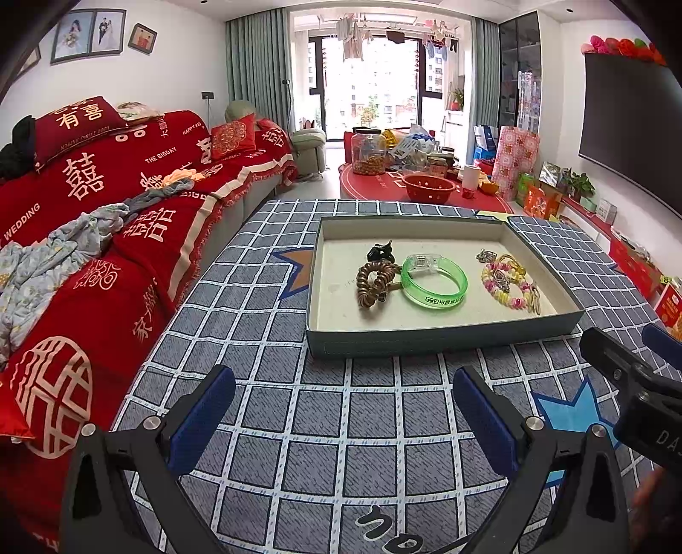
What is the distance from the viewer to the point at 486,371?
0.636 ft

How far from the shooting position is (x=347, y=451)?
0.499 ft

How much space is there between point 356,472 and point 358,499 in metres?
0.02

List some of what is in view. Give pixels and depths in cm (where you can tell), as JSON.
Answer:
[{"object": "shallow grey-blue box tray", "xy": [443, 336], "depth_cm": 19.7}, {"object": "pink-and-yellow bead bracelet", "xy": [507, 285]}, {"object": "round red table", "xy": [371, 186], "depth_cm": 95.2}, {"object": "brown coiled hair tie", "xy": [373, 281]}, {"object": "green translucent bangle", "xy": [434, 287]}, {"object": "red-covered sofa", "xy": [145, 252], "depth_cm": 66.3}]

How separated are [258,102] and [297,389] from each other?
349.5 centimetres

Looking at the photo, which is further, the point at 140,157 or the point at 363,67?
the point at 363,67

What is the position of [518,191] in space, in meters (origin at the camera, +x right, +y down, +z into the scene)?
(1.721, -0.983, 2.040)

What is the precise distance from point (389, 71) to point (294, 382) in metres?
4.80

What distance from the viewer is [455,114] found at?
10.424ft

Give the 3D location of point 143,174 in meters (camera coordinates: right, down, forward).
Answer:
(-1.153, -0.677, 1.071)

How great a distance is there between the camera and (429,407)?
0.17m

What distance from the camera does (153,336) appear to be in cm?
64.1

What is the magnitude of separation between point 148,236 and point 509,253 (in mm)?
990

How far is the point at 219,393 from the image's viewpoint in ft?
0.28

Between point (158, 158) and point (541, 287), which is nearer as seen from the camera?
point (541, 287)

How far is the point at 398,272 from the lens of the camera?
0.29m

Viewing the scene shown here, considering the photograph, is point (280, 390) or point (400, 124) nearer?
point (280, 390)

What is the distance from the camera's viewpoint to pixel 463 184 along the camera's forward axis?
991 millimetres
